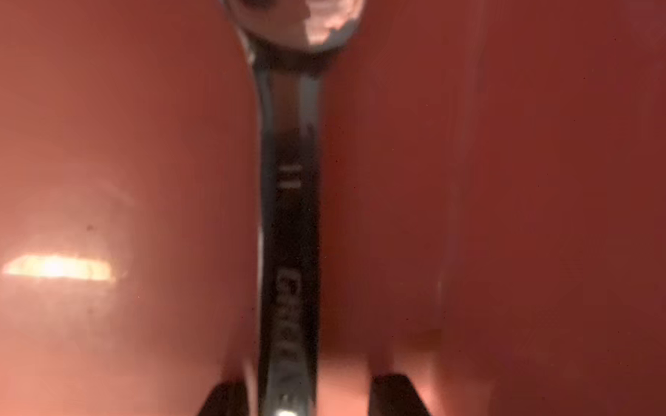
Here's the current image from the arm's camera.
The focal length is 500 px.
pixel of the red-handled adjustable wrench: no red-handled adjustable wrench in view
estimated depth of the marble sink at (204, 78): can't see any marble sink
